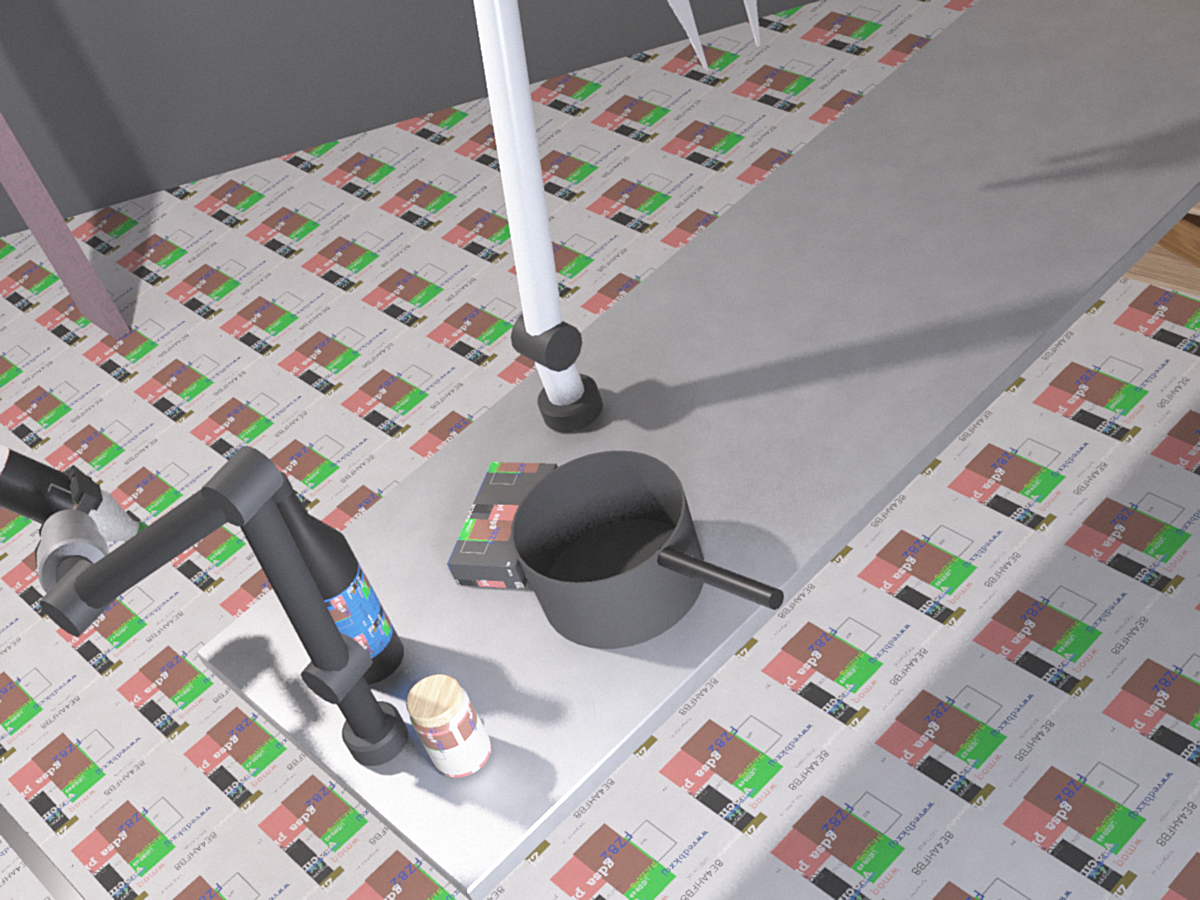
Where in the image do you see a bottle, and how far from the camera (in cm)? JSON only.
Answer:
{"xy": [53, 496], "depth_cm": 193.0}

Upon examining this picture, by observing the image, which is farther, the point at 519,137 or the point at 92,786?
the point at 92,786

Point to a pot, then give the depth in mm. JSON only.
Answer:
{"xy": [610, 538], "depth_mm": 2035}

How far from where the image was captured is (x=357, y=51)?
4084 mm

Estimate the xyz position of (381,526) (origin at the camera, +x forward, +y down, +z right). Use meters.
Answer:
(2.160, 0.096, -0.273)

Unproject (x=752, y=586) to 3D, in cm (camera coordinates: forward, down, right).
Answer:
(174.3, 13.8, 15.4)

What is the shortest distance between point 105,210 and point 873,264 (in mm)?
2601

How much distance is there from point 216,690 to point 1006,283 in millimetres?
1590

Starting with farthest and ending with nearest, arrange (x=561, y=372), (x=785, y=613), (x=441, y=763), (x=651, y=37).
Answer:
(x=651, y=37) > (x=785, y=613) > (x=561, y=372) > (x=441, y=763)

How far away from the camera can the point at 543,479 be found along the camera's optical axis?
77.68 inches

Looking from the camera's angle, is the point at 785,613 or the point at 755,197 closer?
the point at 755,197

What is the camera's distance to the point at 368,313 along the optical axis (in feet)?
12.136

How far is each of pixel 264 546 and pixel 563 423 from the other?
61.1cm

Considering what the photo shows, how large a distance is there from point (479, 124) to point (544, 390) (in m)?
2.048

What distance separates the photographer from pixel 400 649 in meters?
1.988

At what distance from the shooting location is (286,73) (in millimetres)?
4105

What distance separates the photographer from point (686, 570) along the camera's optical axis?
1.813 metres

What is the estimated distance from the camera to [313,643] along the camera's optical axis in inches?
69.19

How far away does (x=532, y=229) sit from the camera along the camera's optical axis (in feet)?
6.618
